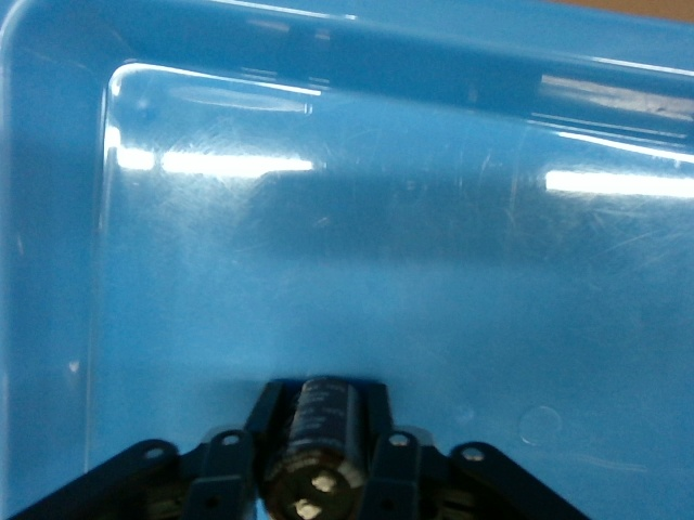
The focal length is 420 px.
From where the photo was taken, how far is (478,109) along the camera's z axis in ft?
0.45

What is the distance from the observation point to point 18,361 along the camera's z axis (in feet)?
0.43

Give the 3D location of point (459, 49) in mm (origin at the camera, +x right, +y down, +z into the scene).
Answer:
(29, -57, 111)

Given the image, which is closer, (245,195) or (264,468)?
(264,468)

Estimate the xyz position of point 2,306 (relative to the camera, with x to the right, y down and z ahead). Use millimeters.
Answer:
(-105, 12, 125)

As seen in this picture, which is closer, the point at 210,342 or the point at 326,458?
the point at 326,458

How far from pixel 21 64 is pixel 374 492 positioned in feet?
0.47

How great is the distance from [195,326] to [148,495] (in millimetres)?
62

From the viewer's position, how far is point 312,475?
11.6cm

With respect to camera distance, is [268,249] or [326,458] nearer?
[326,458]

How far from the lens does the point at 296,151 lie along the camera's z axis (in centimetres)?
14.3

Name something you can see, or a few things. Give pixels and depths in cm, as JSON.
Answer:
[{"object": "capacitor", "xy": [320, 442], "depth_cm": 11.9}]

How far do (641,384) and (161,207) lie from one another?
0.19m

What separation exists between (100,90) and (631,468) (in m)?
0.24

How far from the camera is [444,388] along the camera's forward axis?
0.16 metres

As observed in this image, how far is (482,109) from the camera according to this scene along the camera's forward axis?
0.14 m

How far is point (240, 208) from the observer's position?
14.6cm

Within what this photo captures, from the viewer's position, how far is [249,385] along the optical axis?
15.8cm
